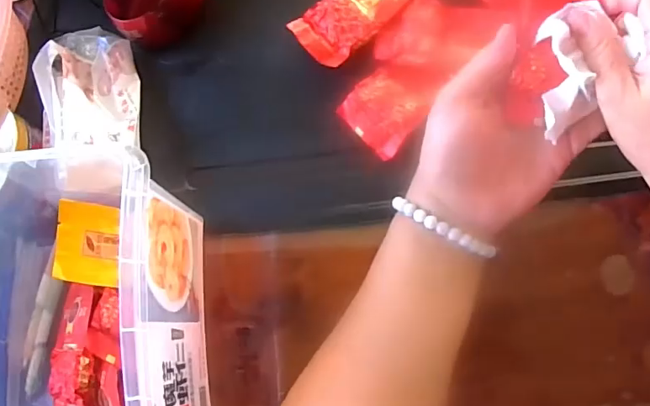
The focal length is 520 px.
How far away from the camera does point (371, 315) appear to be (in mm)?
278

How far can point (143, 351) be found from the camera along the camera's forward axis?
25.7 cm

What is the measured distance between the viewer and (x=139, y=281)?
0.871 ft

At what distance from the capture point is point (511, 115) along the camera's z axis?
0.278 meters

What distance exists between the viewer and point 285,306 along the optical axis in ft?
1.187

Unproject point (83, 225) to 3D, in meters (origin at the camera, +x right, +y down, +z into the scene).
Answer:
(-0.182, 0.020, 0.354)

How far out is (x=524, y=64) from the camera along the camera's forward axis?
27.3 centimetres

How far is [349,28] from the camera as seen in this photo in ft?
1.254

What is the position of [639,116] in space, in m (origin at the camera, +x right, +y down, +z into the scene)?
(0.173, -0.048, 0.247)

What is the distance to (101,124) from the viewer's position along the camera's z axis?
1.245 feet

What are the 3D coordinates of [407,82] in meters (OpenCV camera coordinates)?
(0.058, -0.087, 0.364)

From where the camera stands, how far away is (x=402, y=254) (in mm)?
286
